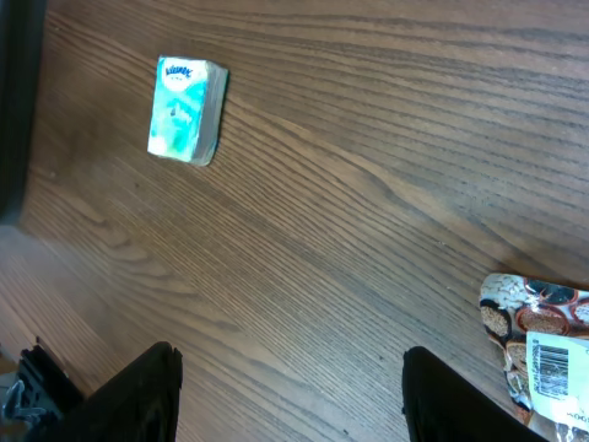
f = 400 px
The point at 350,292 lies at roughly 26.9 cm from the camera.
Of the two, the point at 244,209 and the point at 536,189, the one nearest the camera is the point at 536,189.
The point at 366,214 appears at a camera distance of 25.9 cm.
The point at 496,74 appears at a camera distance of 21.4 cm.
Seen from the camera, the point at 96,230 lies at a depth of 40.7 cm.
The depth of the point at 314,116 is 27.2 cm.
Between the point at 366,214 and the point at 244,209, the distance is 9.8 cm.
